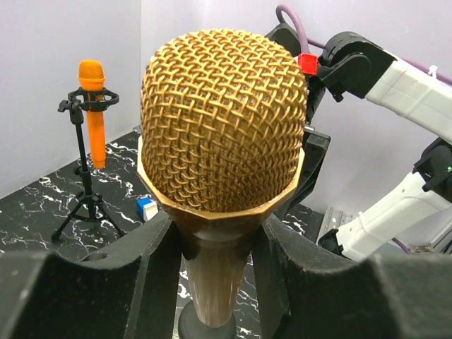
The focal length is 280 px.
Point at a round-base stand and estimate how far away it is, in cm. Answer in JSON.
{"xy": [191, 328], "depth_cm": 51.6}
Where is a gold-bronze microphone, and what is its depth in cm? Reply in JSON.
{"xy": [222, 155], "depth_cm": 6.0}
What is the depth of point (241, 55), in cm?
6.2
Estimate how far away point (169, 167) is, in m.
0.065
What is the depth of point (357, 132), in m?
0.711
